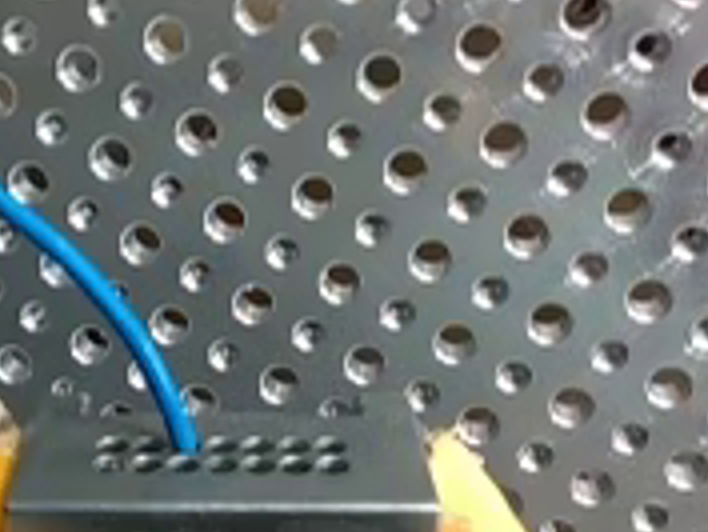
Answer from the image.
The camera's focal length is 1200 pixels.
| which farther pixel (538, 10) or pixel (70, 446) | Pixel (538, 10) |
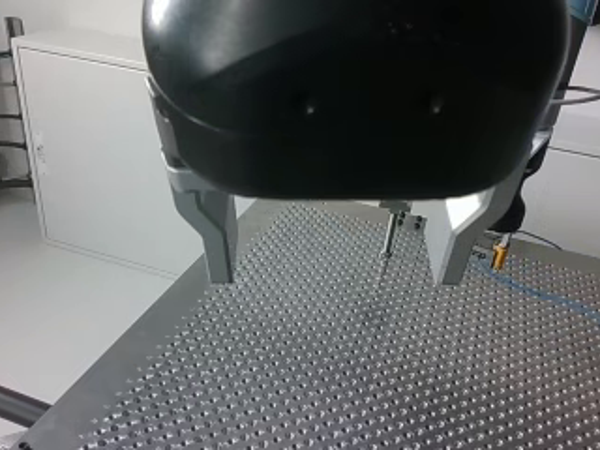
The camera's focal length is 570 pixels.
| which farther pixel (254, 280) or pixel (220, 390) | Pixel (254, 280) |
